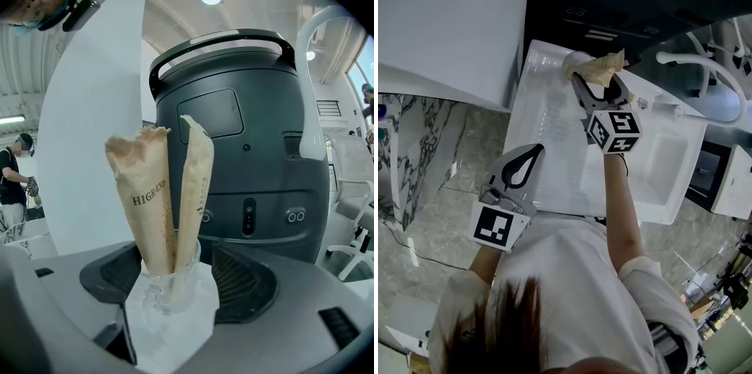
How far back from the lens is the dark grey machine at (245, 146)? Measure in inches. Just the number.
8.9

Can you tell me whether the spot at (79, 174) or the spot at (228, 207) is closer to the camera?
spot at (79, 174)

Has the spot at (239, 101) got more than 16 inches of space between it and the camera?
No

